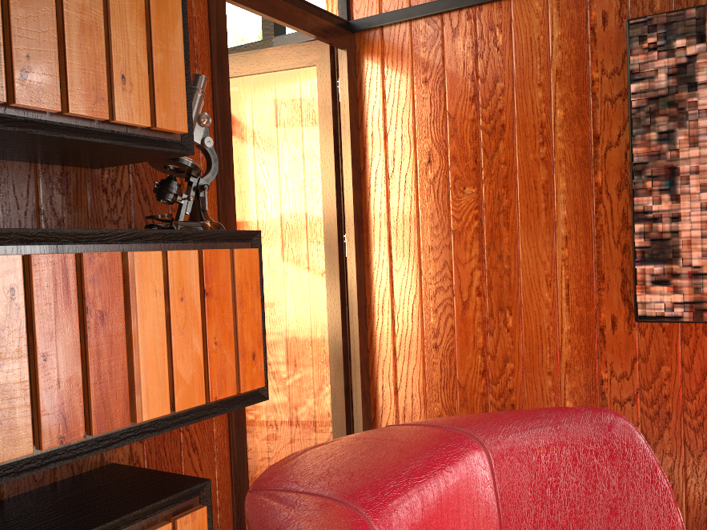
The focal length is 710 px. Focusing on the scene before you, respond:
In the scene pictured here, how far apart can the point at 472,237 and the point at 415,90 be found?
21.5 inches

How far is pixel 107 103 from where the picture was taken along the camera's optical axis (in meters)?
1.25

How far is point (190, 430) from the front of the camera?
6.01ft

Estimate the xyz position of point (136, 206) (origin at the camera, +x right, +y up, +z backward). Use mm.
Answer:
(-515, 138, -1708)

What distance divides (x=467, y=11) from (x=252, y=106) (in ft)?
2.84

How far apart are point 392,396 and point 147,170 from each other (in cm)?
124

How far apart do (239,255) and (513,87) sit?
1182mm

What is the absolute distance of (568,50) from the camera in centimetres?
216

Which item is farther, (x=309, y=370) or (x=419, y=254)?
(x=309, y=370)

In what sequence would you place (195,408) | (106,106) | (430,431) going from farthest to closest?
1. (195,408)
2. (106,106)
3. (430,431)

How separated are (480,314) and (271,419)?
3.01ft

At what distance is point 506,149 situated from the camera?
228cm

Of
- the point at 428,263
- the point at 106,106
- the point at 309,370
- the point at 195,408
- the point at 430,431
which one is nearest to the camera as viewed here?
the point at 430,431

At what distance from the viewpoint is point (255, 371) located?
5.14 feet

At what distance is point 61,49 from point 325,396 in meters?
1.69

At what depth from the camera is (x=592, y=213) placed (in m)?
2.14

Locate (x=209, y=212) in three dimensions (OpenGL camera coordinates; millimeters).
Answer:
(-385, 140, -1916)

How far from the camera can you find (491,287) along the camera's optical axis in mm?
2322

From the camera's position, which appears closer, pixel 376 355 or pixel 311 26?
pixel 311 26

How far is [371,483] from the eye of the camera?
591 millimetres

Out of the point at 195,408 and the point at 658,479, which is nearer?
the point at 658,479

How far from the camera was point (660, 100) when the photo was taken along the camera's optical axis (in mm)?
1967

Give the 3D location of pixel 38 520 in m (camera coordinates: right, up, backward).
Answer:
(-0.56, -0.46, -1.28)
